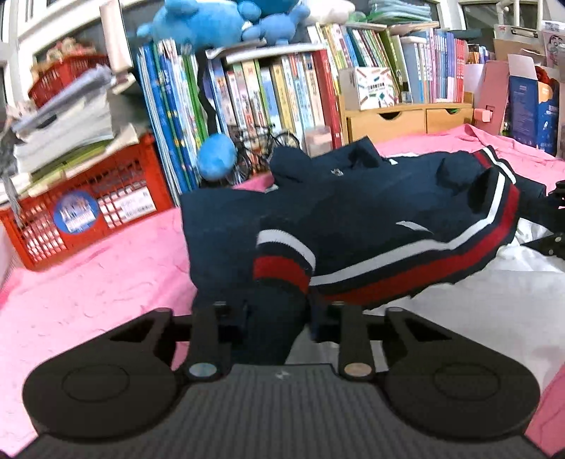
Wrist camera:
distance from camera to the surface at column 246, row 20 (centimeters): 38.3
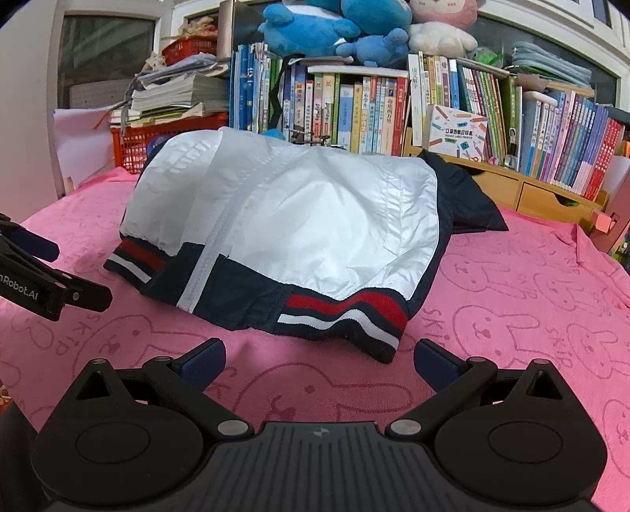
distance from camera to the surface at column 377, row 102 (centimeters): 50.4
